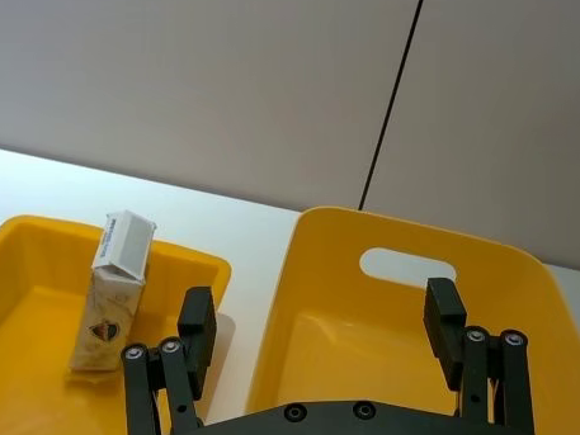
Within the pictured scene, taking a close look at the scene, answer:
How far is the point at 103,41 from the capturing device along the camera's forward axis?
0.497 metres

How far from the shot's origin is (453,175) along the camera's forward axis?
0.545 meters

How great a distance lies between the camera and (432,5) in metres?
0.439

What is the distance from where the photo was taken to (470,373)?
0.460 feet

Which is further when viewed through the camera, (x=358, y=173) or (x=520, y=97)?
(x=358, y=173)

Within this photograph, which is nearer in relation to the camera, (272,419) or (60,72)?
(272,419)

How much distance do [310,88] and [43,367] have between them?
0.343 metres

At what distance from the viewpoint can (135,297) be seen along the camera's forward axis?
1.074 feet

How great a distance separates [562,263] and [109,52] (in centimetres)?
56.3

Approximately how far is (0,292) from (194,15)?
295mm

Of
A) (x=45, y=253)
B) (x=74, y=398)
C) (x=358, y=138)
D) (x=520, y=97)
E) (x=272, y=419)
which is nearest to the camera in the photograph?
(x=272, y=419)

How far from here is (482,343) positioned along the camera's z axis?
0.484ft

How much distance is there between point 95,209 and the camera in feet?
1.719

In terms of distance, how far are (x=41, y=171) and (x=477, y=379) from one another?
54.1cm

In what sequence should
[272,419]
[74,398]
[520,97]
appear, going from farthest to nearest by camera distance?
[520,97] > [74,398] > [272,419]

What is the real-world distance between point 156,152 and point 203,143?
58mm

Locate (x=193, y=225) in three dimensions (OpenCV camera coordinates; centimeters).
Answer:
(-10.2, 0.8, 53.3)

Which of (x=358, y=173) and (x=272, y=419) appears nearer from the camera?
(x=272, y=419)

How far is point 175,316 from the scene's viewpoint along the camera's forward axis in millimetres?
424

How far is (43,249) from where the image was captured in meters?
0.400

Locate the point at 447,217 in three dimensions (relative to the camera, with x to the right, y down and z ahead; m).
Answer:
(0.184, 0.000, 0.579)

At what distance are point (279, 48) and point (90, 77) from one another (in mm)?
202

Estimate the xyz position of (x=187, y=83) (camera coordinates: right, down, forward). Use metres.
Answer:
(-0.105, -0.138, 0.515)
